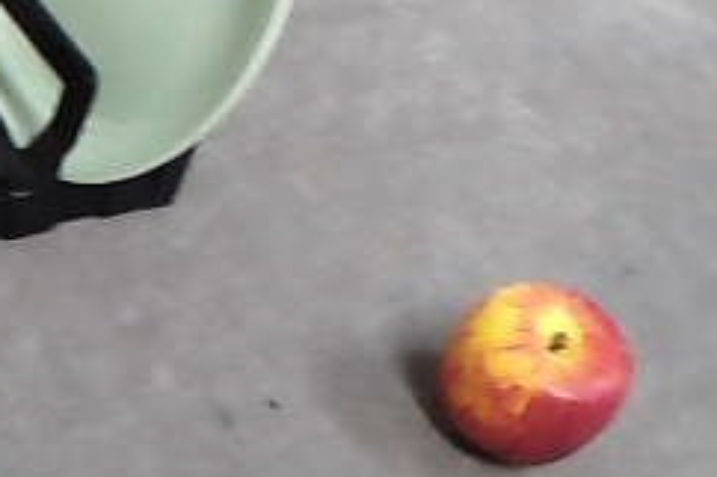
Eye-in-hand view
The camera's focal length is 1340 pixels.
Set the gripper width for the apple near column 537, row 362: how wide is it? Round it. Say it as you would aloud.
Eight centimetres
From the camera, how far is the apple near column 537, row 362? Round it. Say it as you would aloud.
Fifty-four centimetres
